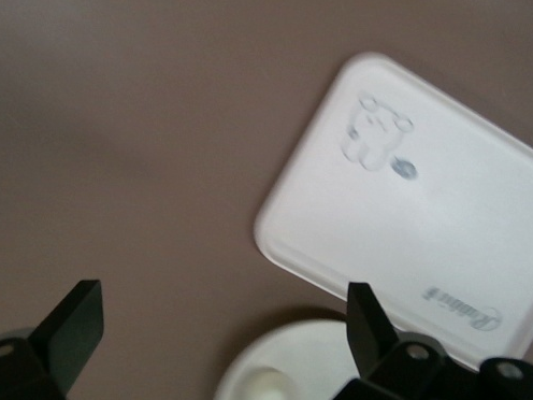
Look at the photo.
How big is the gap between the gripper tips and the tray located at column 441, row 219 (cm)? Answer in JSON.
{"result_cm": 31.9}

fingers to the bun located at column 263, row 386 how far
Measure in cm. Answer in JSON.
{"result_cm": 27.3}

Which vertical way does the arm shift, in its camera's picture, to aim straight at the plate located at column 306, row 360? Answer in JSON.
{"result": "down"}

How far laterally do the gripper fingers have to travel to be aligned with the plate located at column 306, row 360 (cm)? Answer in JSON. Use signs: + is right.
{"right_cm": 6.5}

Robot self-check: advance 40 centimetres in gripper direction; still short of the plate located at column 306, row 360? Answer in JSON.
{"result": false}

